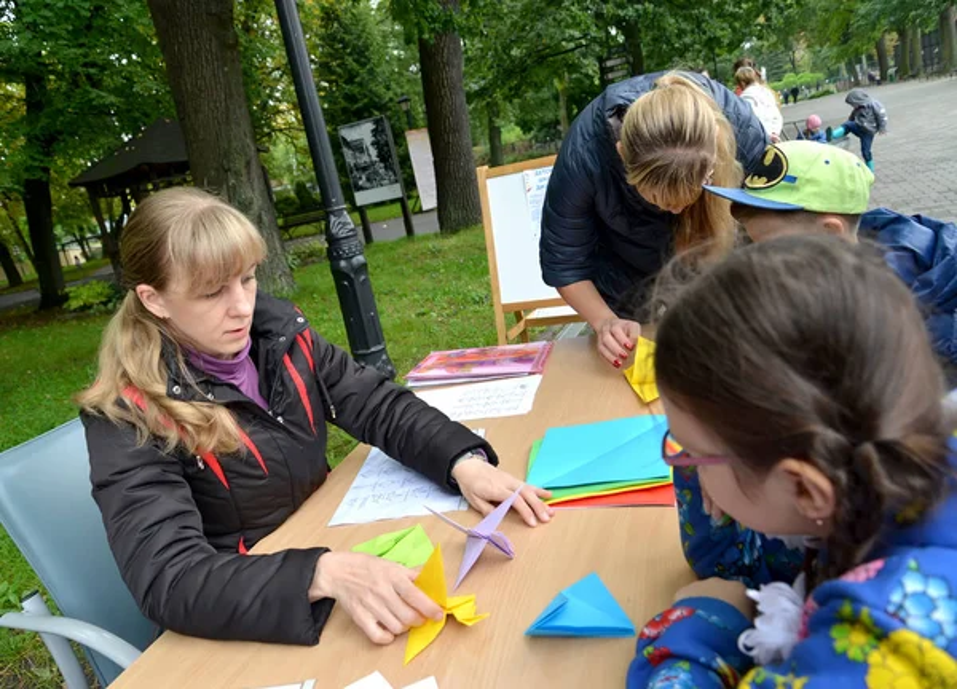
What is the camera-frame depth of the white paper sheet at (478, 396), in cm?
210.4
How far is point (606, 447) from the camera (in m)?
1.577
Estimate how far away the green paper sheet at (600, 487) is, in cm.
143.3
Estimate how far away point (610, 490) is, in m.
1.423
